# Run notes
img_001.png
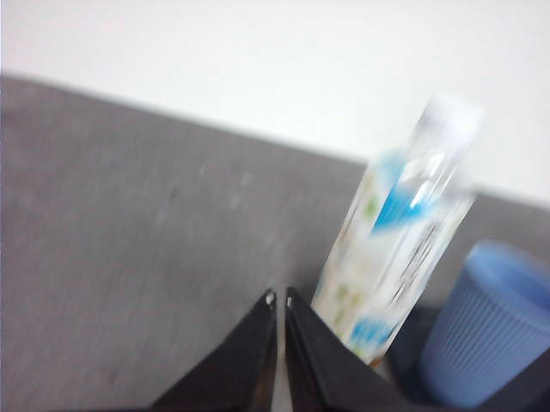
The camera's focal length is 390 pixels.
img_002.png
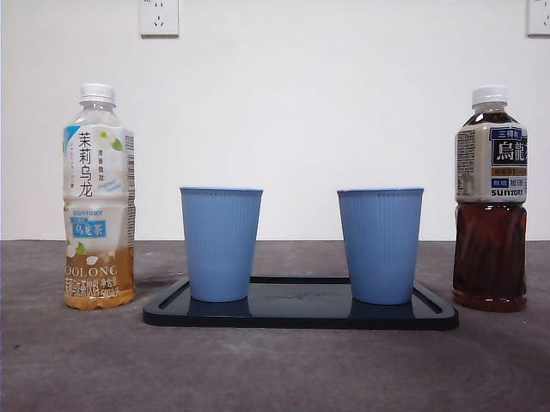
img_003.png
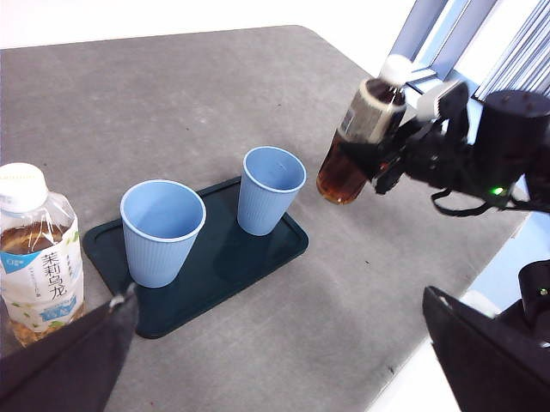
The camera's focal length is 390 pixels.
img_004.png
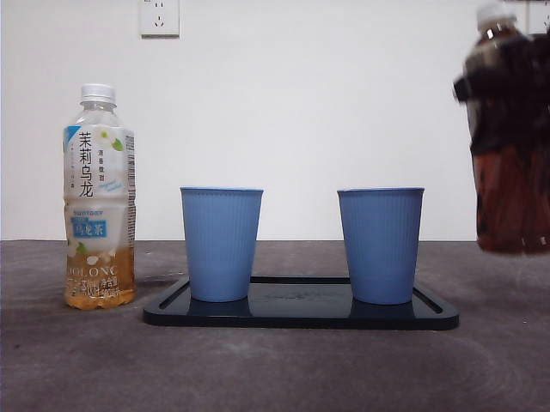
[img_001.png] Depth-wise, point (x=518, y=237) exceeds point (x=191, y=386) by 603 millimetres.
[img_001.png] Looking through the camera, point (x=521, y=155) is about 829 millimetres away.
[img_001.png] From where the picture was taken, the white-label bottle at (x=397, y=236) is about 221 millimetres away.
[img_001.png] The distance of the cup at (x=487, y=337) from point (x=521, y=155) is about 680 millimetres.
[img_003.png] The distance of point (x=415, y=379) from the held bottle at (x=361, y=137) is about 315 millimetres.
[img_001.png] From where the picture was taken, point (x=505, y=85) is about 738 millimetres away.
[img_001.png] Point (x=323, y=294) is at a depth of 269 millimetres.
